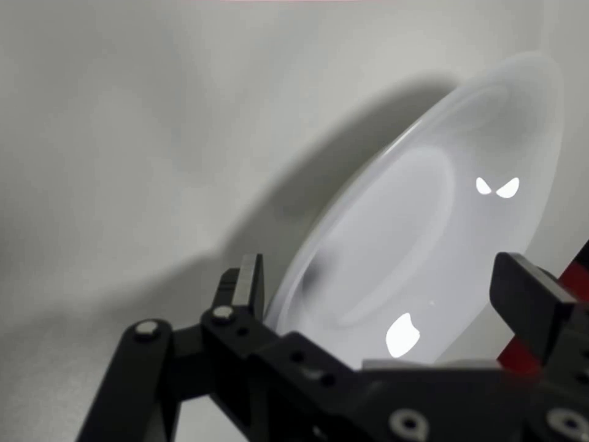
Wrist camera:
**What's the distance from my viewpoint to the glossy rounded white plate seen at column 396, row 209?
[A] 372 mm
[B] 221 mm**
B

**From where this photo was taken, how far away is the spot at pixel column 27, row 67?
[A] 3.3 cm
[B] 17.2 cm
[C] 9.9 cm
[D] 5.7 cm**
C

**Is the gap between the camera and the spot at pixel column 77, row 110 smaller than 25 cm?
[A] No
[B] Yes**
B

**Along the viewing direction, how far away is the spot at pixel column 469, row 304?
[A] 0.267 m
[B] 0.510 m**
A

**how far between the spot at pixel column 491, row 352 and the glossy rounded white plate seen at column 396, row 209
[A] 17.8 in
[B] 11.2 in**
A

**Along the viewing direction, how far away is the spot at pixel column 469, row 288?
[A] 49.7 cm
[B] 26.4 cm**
B

